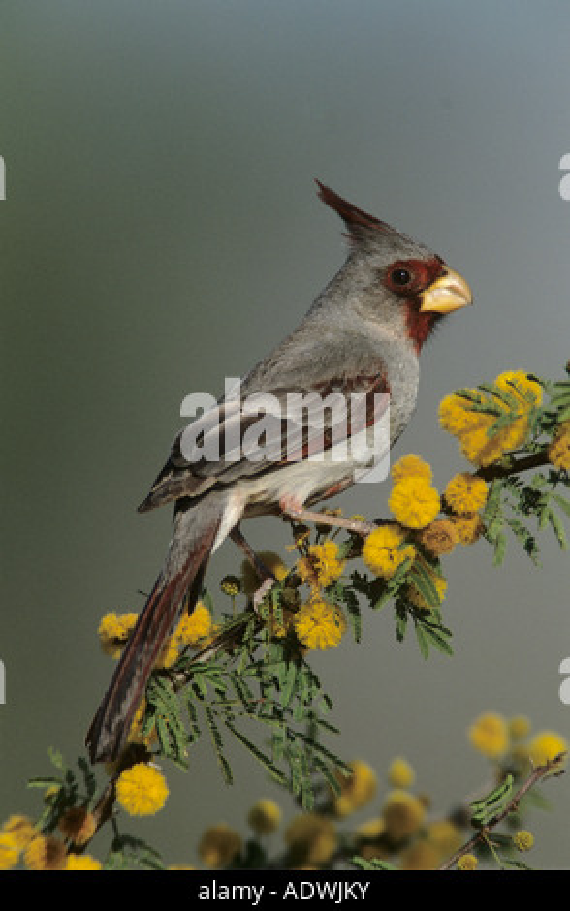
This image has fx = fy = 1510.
From where this photo was taken, how far away is the bird perched on branch at (305, 470), in cm? 54.0
What does the bird perched on branch at (305, 470) measure lengthwise, in cm? 22.4
How wide is the bird perched on branch at (305, 470), for grasping purposes, in cm? 5.7
How long is the yellow pom-pom flower at (355, 787), measured along its longest visible side, in cm? 1.6
